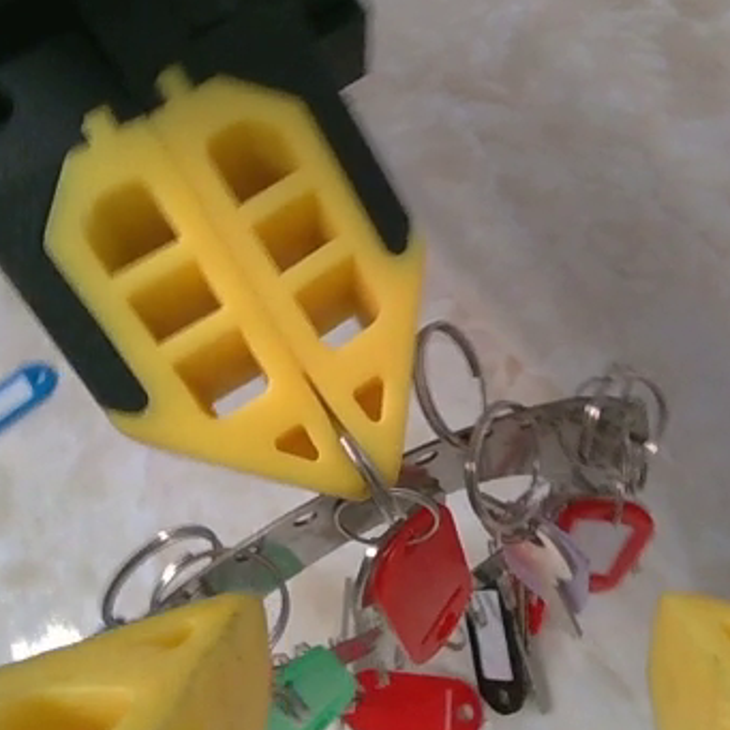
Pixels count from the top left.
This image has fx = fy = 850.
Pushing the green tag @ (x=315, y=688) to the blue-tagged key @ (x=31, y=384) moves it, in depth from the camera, farther
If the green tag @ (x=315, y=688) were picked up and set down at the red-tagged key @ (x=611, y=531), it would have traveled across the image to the right.
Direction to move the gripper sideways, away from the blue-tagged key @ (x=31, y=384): right.
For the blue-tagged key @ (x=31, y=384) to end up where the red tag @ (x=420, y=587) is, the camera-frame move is 18 cm right, 2 cm down and 22 cm back.
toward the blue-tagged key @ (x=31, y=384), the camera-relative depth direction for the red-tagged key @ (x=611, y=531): farther
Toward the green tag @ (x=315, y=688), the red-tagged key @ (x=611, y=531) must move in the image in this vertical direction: down.
